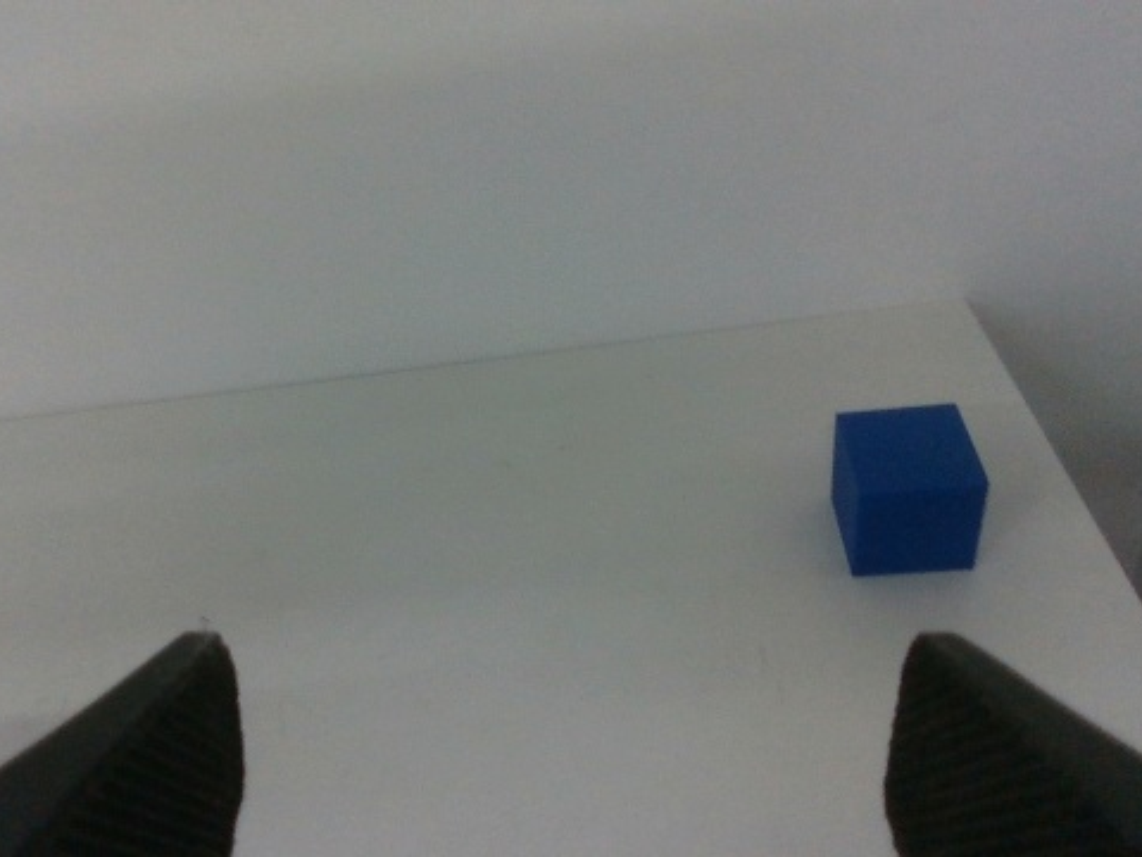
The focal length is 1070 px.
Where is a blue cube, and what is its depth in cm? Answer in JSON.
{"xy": [910, 486], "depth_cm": 43.8}
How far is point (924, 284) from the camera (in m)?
0.608
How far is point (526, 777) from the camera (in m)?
0.422
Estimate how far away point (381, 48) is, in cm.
52.5
